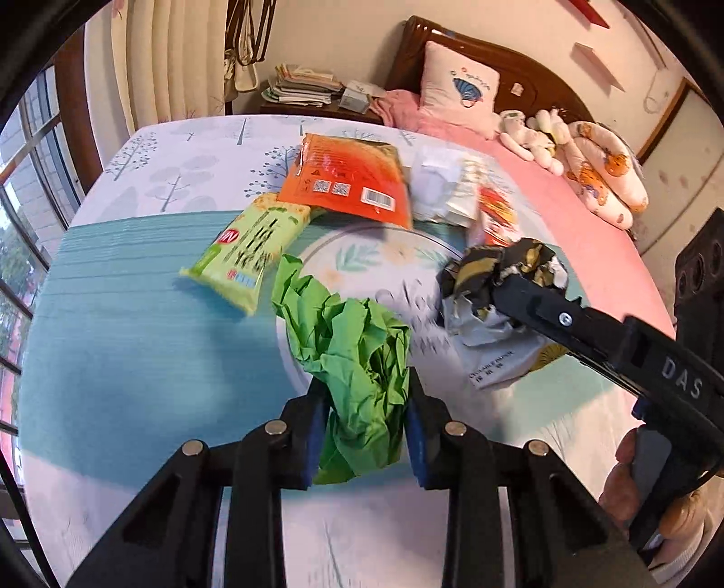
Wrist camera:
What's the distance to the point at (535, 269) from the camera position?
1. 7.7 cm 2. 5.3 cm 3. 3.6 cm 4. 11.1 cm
4. 11.1 cm
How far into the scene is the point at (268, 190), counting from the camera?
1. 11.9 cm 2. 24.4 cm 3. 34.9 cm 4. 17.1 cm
2. 24.4 cm
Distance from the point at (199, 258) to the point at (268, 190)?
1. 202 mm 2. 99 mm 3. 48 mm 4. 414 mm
2. 99 mm
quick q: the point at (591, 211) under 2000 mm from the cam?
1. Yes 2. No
1. Yes
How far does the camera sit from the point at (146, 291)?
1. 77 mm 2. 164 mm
2. 164 mm
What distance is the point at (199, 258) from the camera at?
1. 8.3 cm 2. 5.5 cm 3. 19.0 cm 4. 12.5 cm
3. 19.0 cm
